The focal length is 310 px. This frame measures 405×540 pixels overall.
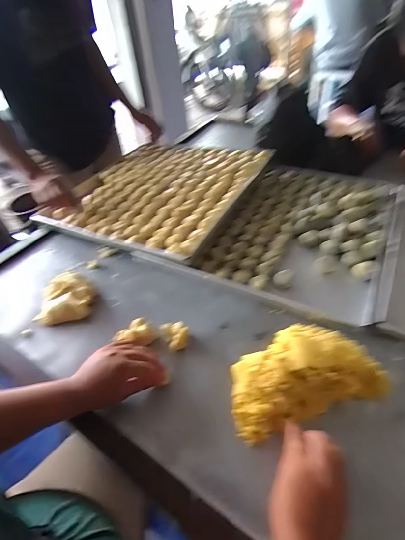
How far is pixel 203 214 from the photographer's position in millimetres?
736

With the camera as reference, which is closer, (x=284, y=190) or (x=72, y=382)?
(x=72, y=382)

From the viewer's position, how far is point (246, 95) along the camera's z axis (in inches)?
58.67

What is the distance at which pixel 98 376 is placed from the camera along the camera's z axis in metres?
0.459

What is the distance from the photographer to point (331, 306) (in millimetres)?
640

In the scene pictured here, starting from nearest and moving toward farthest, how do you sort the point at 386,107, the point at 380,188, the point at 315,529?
the point at 315,529
the point at 380,188
the point at 386,107

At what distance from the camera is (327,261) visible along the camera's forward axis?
658mm

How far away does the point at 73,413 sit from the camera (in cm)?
45.5

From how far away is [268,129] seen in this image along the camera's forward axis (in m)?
0.911

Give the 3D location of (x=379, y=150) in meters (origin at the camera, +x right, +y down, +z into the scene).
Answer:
(0.654, -0.443, 1.165)

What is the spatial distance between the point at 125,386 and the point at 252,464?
0.693 ft

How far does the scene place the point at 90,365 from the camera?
47.3 cm

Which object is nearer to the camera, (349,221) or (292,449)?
(292,449)

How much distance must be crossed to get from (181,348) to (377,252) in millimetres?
450

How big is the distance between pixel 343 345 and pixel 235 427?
0.202 m

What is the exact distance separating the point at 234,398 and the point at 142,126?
1078 millimetres

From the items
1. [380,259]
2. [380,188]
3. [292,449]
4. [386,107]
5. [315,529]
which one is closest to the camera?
[315,529]

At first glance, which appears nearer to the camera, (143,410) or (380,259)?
(143,410)

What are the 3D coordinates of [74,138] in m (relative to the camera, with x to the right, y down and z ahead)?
(-0.550, -0.567, 1.356)

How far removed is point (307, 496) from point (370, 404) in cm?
18.2

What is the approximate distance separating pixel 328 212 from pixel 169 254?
394 mm

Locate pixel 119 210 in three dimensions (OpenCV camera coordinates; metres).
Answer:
(-0.216, -0.155, 0.818)

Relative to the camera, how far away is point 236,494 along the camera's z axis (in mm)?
398
